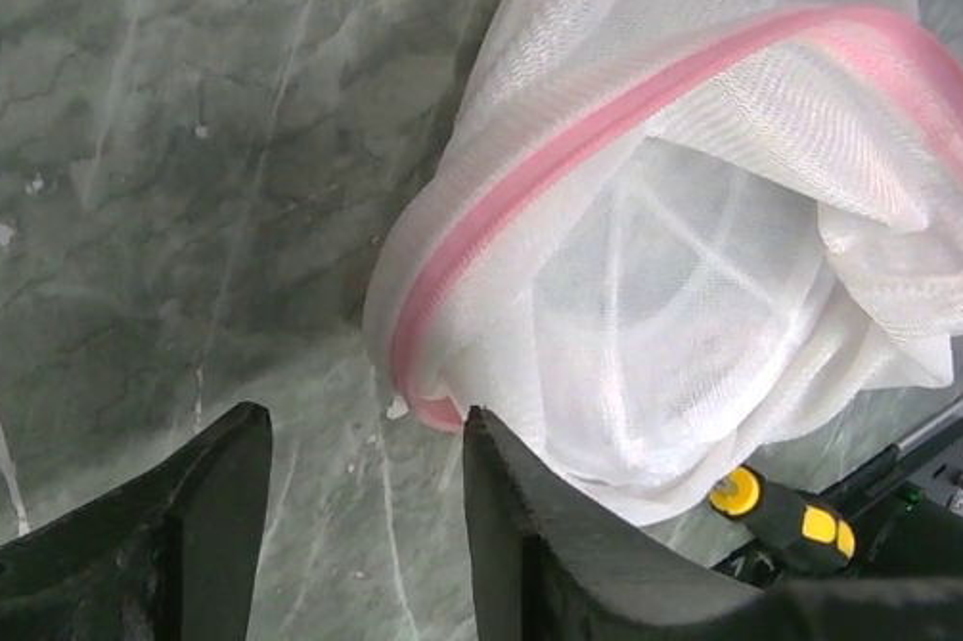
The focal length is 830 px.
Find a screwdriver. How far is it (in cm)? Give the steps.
Pixel: (803, 530)
Endpoints: (764, 545), (804, 496)
Span in pixels = sqrt((804 - 764)^2 + (545 - 496)^2) = 63 px
Actual span: about 2.4 cm
Depth = focal length * actual span / span in pixels = 830 * 2.4 / 63 = 31.6 cm
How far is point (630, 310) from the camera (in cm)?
20.7
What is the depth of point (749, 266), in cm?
22.1
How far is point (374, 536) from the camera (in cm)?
20.6
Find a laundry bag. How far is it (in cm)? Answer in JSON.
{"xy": [672, 205], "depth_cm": 20.5}
